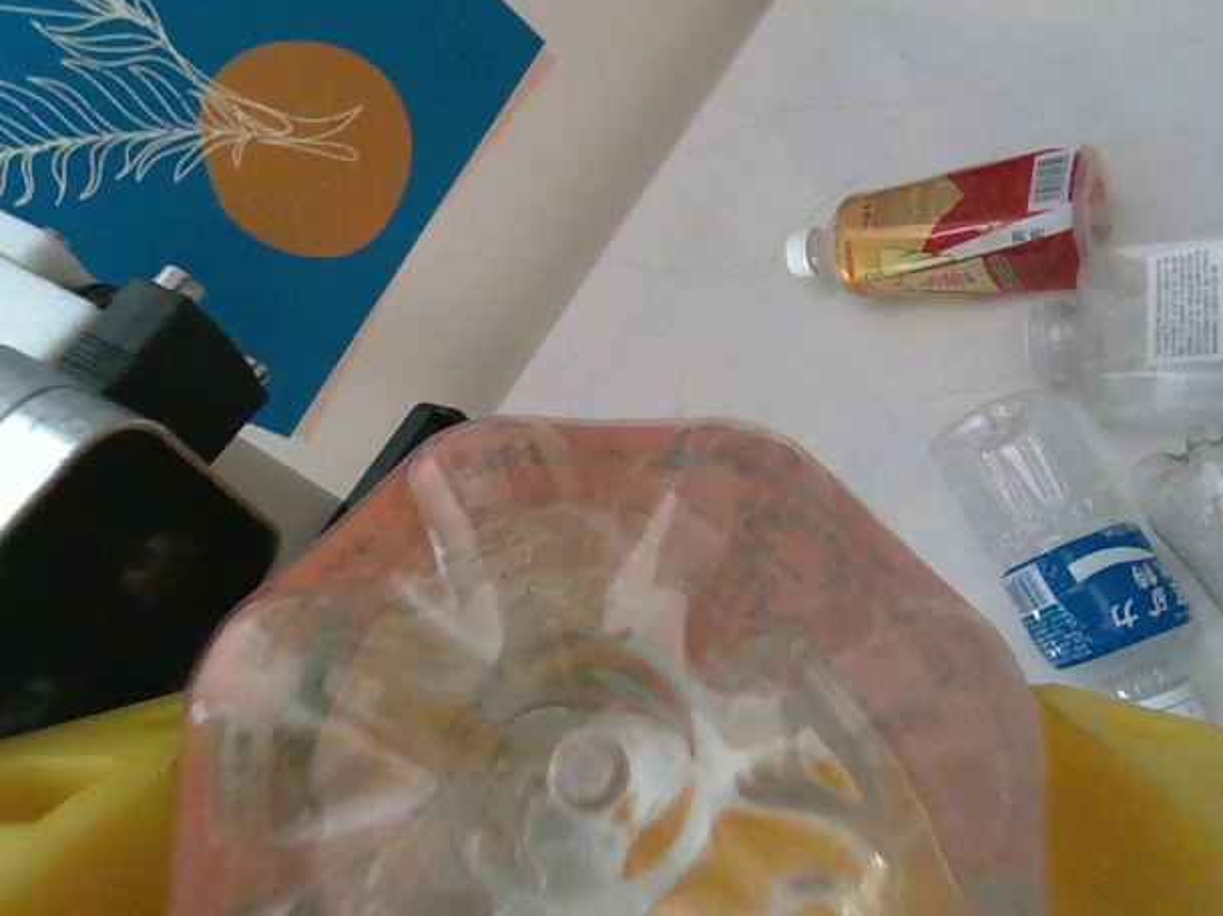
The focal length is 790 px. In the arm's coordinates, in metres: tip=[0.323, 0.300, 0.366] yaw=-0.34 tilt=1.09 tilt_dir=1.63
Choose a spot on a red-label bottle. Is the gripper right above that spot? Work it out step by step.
Red-label bottle: at (966, 230)
Where the gripper would land: (1126, 816)
Error right in the picture ~ 0.002 m
Error up in the picture ~ 0.284 m
Picture right, in the arm's axes = (cos(yaw), sin(yaw)) = (cos(-0.34), sin(-0.34)) = (0.943, -0.333)
Picture up, in the arm's axes = (-sin(yaw), cos(yaw)) = (0.333, 0.943)
Move = error right * picture right + error up * picture up = 0.002 * (0.943, -0.333) + 0.284 * (0.333, 0.943) = (0.096, 0.267) m
Goal = tip + move = (0.323, 0.300) + (0.096, 0.267) = (0.419, 0.567) m
Length of the move = sqrt(0.096**2 + 0.267**2) = 0.284 m
Lined up (within 0.02 m)? 0.284 >= 0.02, so no
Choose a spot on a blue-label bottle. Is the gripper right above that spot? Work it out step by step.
Blue-label bottle: at (1077, 565)
Where the gripper would land: (1126, 816)
Error right in the picture ~ 0.013 m (measured in the arm's xy plane; from this camera angle, the point appears left of the landing spot)
Error up in the picture ~ 0.095 m
Picture right, in the arm's axes = (cos(yaw), sin(yaw)) = (cos(-0.34), sin(-0.34)) = (0.943, -0.333)
Picture up, in the arm's axes = (-sin(yaw), cos(yaw)) = (0.333, 0.943)
Move = error right * picture right + error up * picture up = 0.013 * (0.943, -0.333) + 0.095 * (0.333, 0.943) = (0.044, 0.085) m
Goal = tip + move = (0.323, 0.300) + (0.044, 0.085) = (0.367, 0.385) m
Length of the move = sqrt(0.044**2 + 0.085**2) = 0.096 m
Lined up (within 0.02 m)? 0.096 >= 0.02, so no
